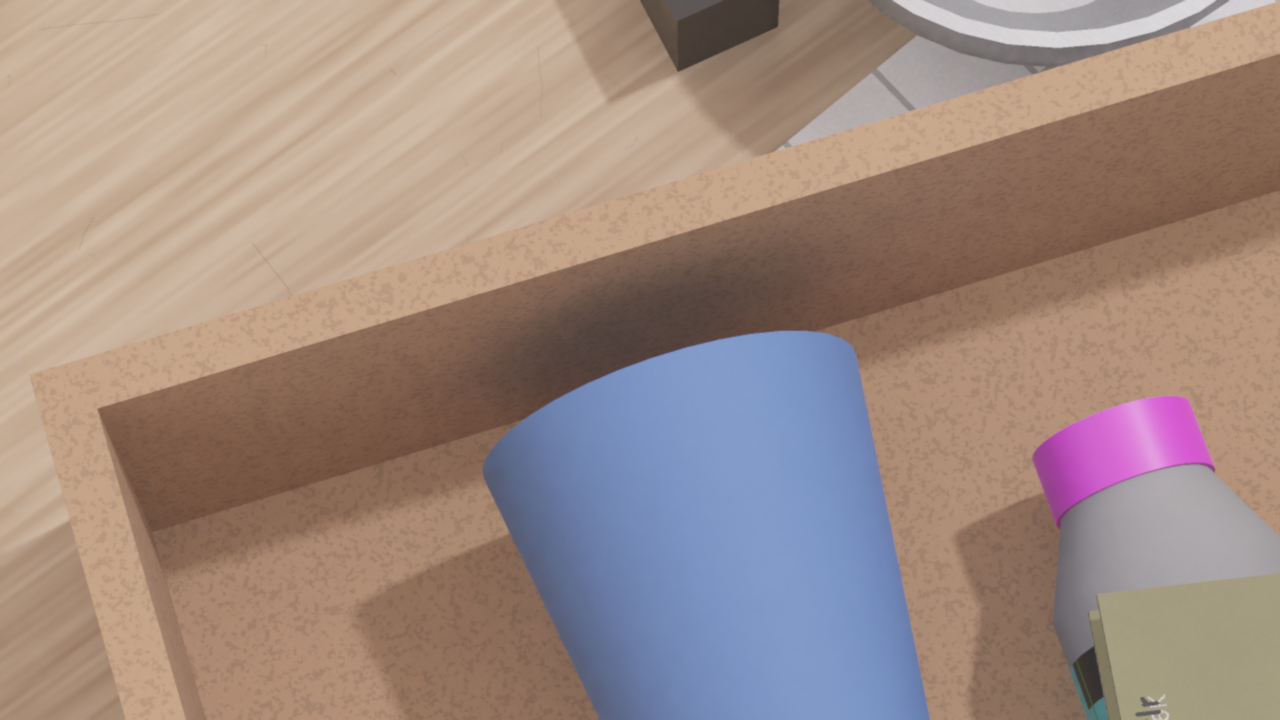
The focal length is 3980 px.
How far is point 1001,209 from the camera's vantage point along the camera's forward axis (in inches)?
28.12

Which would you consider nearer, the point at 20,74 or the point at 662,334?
the point at 662,334

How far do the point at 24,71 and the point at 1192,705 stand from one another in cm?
26.6

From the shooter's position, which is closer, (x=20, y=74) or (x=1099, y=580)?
(x=1099, y=580)

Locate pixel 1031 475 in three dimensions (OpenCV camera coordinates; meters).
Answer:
(0.072, 0.021, 0.735)

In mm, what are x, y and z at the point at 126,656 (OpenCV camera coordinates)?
(-84, 49, 652)

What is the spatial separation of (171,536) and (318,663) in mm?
37

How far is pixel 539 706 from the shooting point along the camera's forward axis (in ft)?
2.370

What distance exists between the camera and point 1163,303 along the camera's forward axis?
746 mm

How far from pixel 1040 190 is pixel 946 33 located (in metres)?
0.036

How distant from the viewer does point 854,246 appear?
2.323ft

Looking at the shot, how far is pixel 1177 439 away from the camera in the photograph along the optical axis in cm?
70.1

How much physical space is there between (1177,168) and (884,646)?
113mm

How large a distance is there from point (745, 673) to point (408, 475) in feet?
0.335

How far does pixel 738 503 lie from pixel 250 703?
0.111m

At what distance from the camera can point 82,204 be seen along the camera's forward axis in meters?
0.761

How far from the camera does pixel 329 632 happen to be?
2.386ft

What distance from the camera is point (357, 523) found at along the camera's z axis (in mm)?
734

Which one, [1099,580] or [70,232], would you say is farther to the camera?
[70,232]

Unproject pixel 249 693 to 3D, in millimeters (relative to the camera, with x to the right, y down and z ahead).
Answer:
(-71, 61, 724)

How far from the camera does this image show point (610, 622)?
67.2cm
